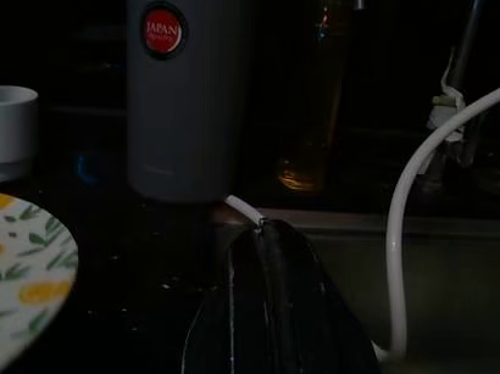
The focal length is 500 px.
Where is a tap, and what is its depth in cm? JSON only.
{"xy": [461, 150], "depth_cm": 51.3}
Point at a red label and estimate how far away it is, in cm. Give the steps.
Position in the image: (164, 27)
Edge pixels: (164, 7), (164, 55)
Apparent size = 55 − 7 = 48 px
Actual size ≈ 3.8 cm
Depth = focal length × actual size ÷ apparent size = 500 × 3.8 ÷ 48 = 39.6 cm
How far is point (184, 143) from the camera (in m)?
0.447
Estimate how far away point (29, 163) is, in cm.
48.9
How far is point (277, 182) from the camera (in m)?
0.554
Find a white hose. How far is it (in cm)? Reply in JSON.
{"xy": [483, 104], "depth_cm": 42.1}
